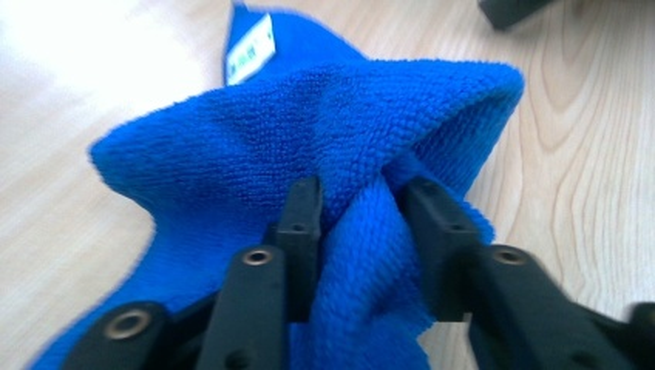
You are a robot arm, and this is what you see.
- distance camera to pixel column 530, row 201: 5.3 inches
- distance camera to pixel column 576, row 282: 4.6 inches
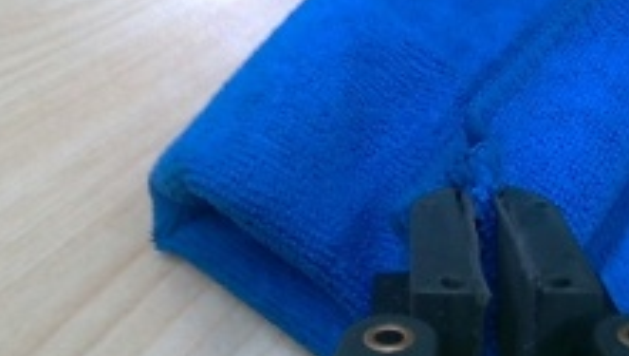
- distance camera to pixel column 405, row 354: 2.5 inches
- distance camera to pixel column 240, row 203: 5.4 inches
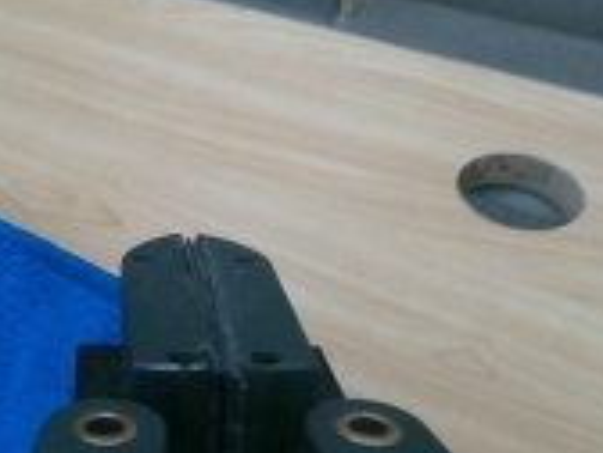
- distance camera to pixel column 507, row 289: 12.4 inches
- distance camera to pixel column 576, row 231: 13.4 inches
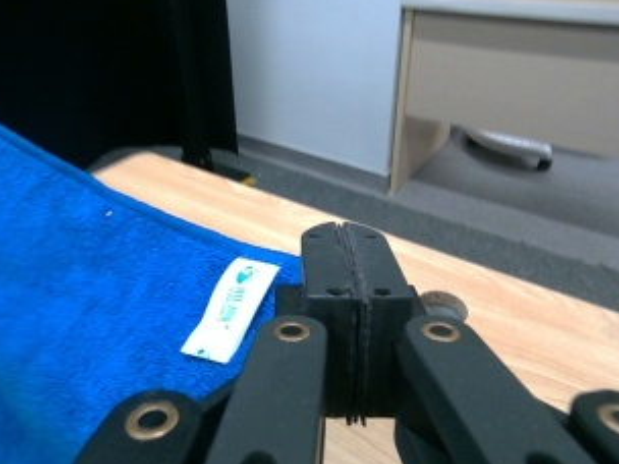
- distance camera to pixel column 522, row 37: 49.5 inches
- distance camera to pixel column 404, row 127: 63.2 inches
